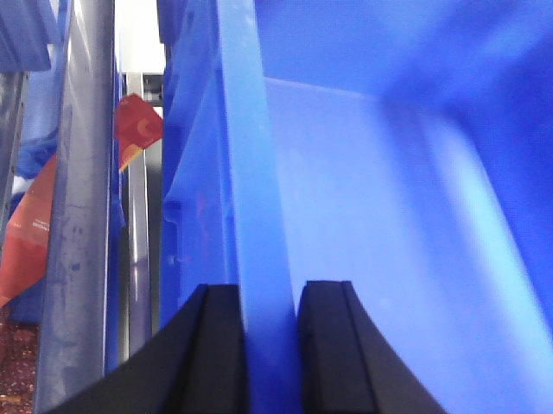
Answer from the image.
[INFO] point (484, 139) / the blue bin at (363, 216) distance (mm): 165
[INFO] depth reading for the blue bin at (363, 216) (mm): 319
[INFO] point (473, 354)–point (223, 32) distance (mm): 286
